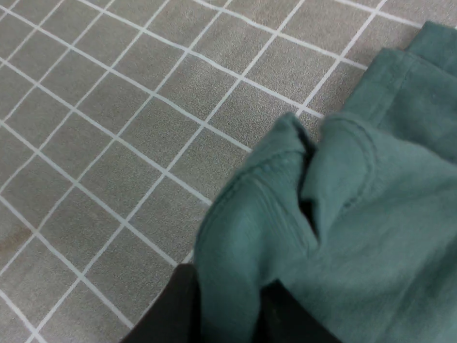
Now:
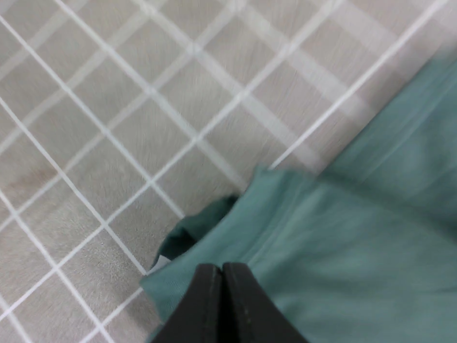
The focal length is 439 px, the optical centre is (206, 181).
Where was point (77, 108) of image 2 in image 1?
[46, 165]
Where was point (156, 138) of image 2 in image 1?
[125, 179]
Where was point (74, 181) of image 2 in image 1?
[47, 237]
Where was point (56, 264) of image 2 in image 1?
[35, 328]
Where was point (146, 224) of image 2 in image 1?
[123, 268]
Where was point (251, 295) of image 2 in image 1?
on the gripper
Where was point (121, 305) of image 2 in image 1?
out of view
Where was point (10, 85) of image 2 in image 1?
out of view
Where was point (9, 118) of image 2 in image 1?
out of view
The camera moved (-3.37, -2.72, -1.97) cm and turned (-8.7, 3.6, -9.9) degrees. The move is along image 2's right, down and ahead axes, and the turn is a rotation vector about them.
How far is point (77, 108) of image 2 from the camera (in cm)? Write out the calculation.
Match in image 1: (46, 165)
Lens distortion: small
With the camera's turn undone = (46, 165) rotated by (8.7, -3.6, 9.9) degrees = (21, 65)
Disparity in x = 21 − 77 = -56 px
Pixels from centre = 21 − 206 = -185 px
Depth = (focal length × move right − pixels from centre × move ahead) / disparity = (439 × (-3.37) − (-185) × (-1.97)) / (-56) = (-1479.43 − 364.45) / (-56) = -1843.88 / (-56) = 32.9 cm
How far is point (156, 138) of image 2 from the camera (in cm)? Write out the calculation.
Match in image 1: (125, 179)
Lens distortion: small
With the camera's turn undone = (125, 179) rotated by (8.7, -3.6, 9.9) degrees = (102, 95)
Disparity in x = 102 − 156 = -54 px
Pixels from centre = 102 − 206 = -104 px
Depth = (focal length × move right − pixels from centre × move ahead) / disparity = (439 × (-3.37) − (-104) × (-1.97)) / (-54) = (-1479.43 − 204.88) / (-54) = -1684.31 / (-54) = 31.2 cm
